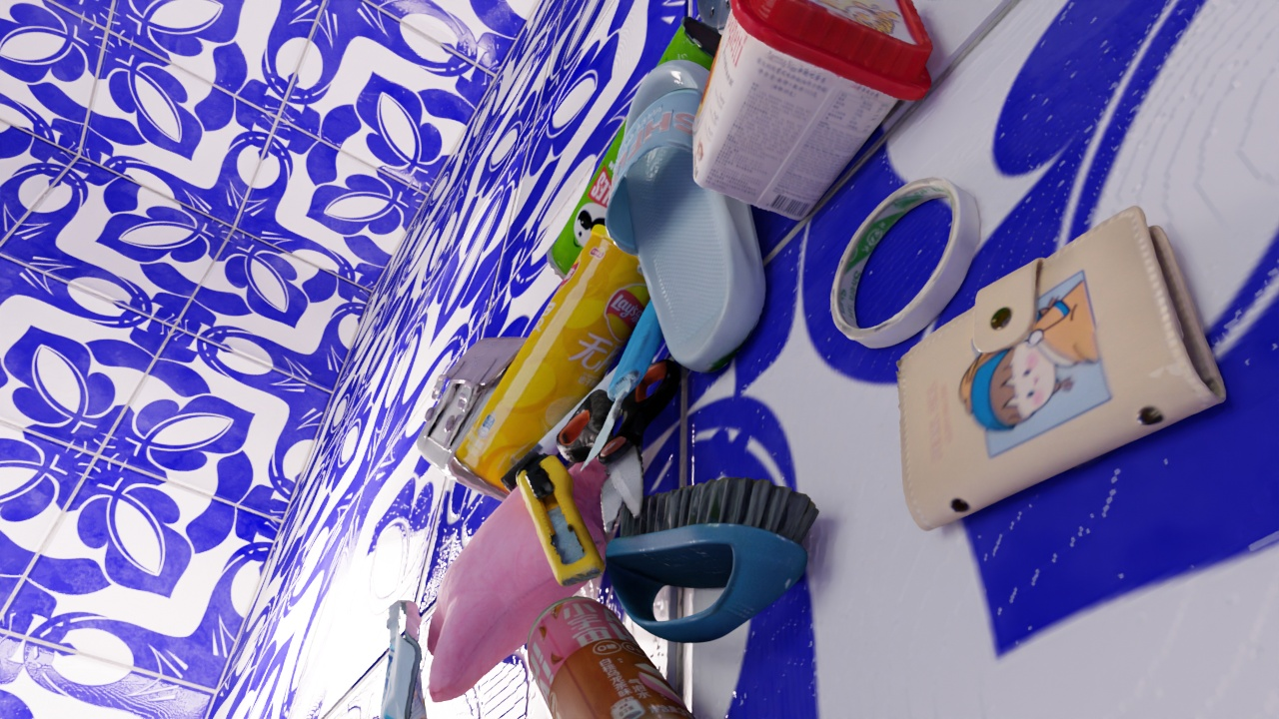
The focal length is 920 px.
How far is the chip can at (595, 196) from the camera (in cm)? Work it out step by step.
Opposite edges: (708, 24), (560, 275)
Actual size across the line of sight ≈ 23.8 cm
Size in pixels = √((708 − 560)² + (275 − 24)²) = 291 px
Distance = focal length × actual size ÷ size in pixels = 920 × 23.8 ÷ 291 = 75.2 cm
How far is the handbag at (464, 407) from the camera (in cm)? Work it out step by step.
Opposite edges: (492, 337), (473, 490)
Actual size across the line of sight ≈ 14.3 cm
Size in pixels = √((492 − 473)² + (490 − 337)²) = 154 px
Distance = focal length × actual size ÷ size in pixels = 920 × 14.3 ÷ 154 = 85.4 cm
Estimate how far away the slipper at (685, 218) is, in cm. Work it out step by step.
Opposite edges: (642, 80), (728, 358)
Actual size across the line of sight ≈ 19.6 cm
Size in pixels = √((728 − 642)² + (358 − 80)²) = 291 px
Distance = focal length × actual size ÷ size in pixels = 920 × 19.6 ÷ 291 = 62.0 cm
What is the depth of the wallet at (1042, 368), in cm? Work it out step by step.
Opposite edges: (899, 426), (1191, 295)
Actual size across the line of sight ≈ 11.6 cm
Size in pixels = √((1191 − 899)² + (426 − 295)²) = 320 px
Distance = focal length × actual size ÷ size in pixels = 920 × 11.6 ÷ 320 = 33.4 cm
